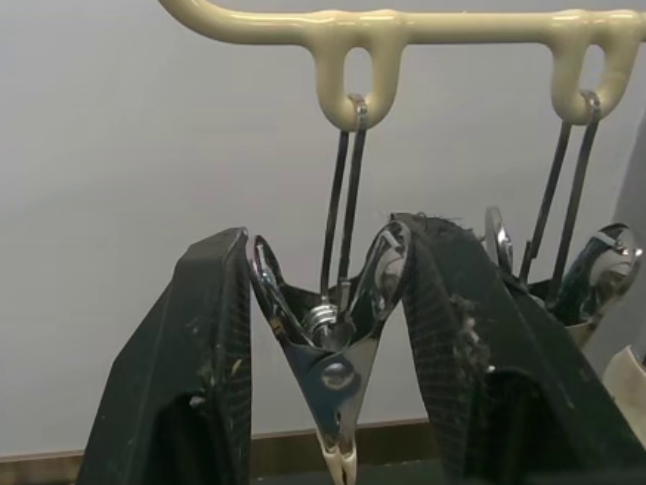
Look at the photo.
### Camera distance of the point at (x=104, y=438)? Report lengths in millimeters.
roughly 62 mm

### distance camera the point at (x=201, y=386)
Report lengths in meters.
roughly 0.066 m

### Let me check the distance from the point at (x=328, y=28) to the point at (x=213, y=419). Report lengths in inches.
roughly 3.9 in

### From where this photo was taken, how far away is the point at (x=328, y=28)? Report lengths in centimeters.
roughly 13.6 cm

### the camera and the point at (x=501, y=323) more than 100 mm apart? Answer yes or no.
no

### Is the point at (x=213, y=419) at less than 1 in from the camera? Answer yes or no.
no

